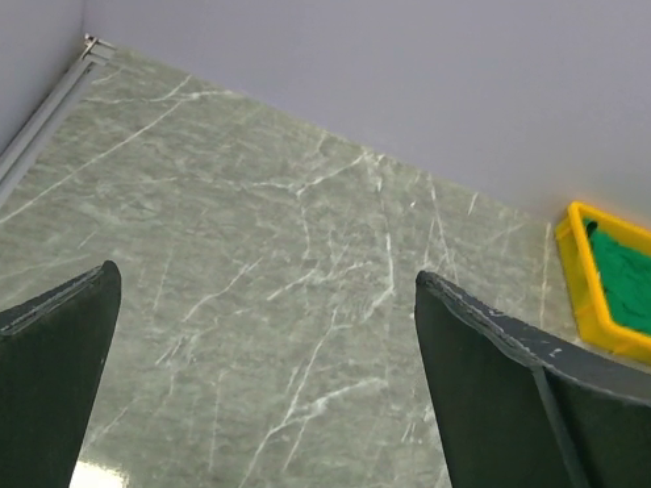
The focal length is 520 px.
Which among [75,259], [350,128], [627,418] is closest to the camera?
[627,418]

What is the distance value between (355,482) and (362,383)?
0.105 m

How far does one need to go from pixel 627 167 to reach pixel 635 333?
0.854ft

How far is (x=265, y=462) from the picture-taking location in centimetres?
50.0

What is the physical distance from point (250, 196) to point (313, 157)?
0.143 m

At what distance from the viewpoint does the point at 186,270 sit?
57.8 centimetres

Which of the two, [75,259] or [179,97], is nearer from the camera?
[75,259]

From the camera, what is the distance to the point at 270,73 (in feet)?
2.493

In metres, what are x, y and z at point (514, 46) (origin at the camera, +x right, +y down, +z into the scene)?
(0.254, -0.265, 0.697)

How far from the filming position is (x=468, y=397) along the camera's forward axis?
11.0 centimetres

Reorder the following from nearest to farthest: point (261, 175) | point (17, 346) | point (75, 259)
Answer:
point (17, 346) < point (75, 259) < point (261, 175)

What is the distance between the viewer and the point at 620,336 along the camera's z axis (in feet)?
2.455

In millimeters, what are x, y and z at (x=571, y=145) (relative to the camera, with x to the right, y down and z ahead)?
(377, -152, 811)

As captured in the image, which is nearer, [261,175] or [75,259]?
[75,259]

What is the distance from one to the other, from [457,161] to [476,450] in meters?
0.789

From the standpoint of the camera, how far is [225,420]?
0.506 m

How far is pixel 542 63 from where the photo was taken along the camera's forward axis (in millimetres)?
712

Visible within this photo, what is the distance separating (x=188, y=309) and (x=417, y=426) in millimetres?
286

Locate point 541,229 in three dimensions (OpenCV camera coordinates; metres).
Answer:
(0.369, -0.026, 0.911)

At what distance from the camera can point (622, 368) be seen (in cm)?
8.6

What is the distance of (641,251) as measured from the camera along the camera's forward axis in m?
0.945

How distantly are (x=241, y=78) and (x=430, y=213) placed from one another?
0.359m

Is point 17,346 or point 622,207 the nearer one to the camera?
point 17,346
